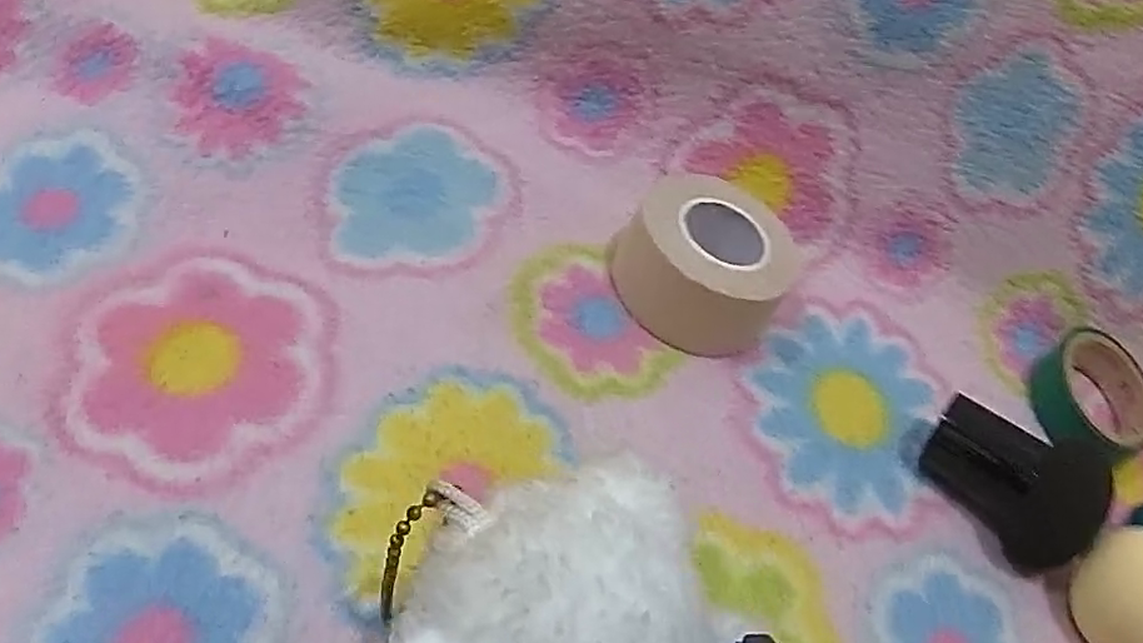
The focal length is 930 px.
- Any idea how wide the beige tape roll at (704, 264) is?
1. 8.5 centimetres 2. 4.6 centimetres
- 2
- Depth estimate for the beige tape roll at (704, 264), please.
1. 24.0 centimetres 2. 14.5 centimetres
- 1
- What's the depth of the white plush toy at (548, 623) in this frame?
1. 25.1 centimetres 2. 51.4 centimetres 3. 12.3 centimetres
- 3
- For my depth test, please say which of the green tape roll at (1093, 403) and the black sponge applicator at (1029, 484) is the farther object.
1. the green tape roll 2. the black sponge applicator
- 1
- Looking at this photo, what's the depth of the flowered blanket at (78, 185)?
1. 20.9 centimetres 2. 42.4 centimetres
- 1
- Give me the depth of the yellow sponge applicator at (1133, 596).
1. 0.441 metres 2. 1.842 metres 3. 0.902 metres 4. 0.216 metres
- 4
